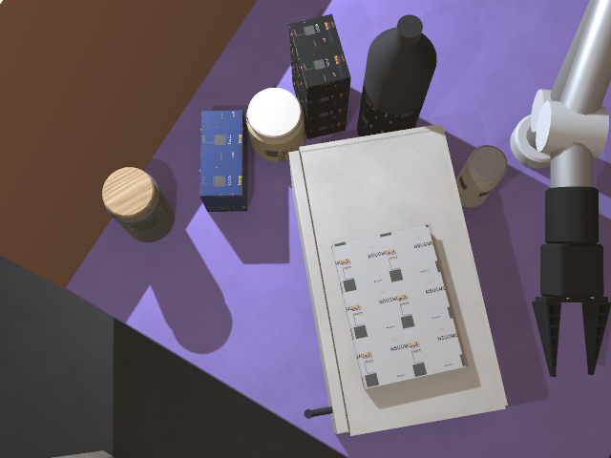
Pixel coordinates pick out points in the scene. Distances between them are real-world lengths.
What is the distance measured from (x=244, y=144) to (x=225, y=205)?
0.315 ft

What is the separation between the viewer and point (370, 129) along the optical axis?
42.61 inches

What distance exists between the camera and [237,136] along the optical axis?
1077 mm

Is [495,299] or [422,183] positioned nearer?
[422,183]

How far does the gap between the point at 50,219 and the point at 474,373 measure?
2.668 feet

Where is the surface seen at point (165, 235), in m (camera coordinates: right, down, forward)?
(-0.210, 0.009, 1.117)

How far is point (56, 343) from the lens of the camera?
1963mm

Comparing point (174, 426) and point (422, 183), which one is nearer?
point (422, 183)

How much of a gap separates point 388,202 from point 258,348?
1.011 feet

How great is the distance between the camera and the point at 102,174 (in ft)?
4.672

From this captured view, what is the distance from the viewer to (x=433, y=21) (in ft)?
3.975

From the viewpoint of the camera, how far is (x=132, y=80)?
1.337 metres

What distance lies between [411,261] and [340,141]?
18.2cm

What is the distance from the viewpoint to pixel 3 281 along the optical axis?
2.006 metres

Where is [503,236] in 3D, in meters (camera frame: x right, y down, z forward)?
(0.299, 0.011, 1.120)

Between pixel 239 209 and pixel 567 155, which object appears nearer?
pixel 567 155

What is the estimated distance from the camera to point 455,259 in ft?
2.999

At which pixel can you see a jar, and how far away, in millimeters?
(137, 204), 991 millimeters

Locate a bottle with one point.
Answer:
(396,78)
